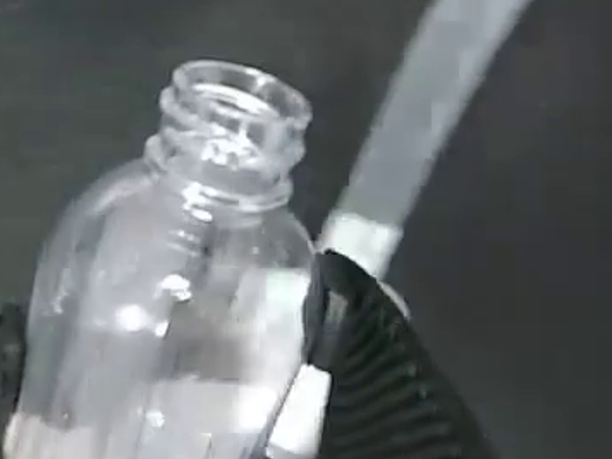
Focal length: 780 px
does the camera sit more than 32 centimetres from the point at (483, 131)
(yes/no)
No.
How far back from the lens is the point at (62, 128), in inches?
Estimated at 5.9 inches.
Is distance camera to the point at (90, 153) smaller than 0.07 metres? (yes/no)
No.
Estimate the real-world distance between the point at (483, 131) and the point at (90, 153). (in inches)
Roughly 3.1 inches.
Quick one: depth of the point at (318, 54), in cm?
Depth: 14.9 centimetres.
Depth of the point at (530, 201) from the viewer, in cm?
Estimated at 17.1 centimetres.
